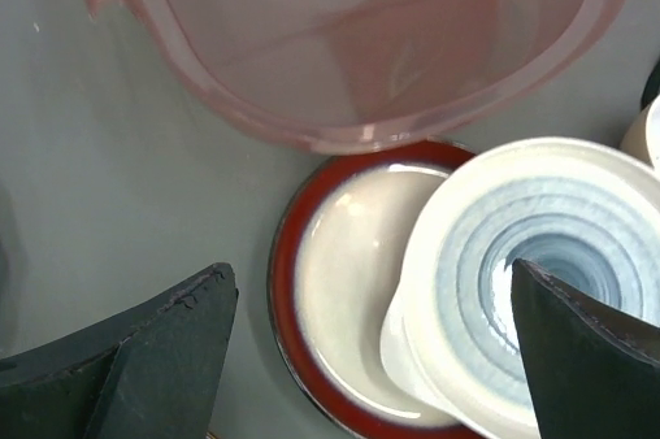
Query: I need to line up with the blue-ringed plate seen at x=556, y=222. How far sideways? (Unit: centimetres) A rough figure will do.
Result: right 12 cm
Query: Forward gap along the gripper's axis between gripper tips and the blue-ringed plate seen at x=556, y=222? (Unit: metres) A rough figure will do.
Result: around 0.12 m
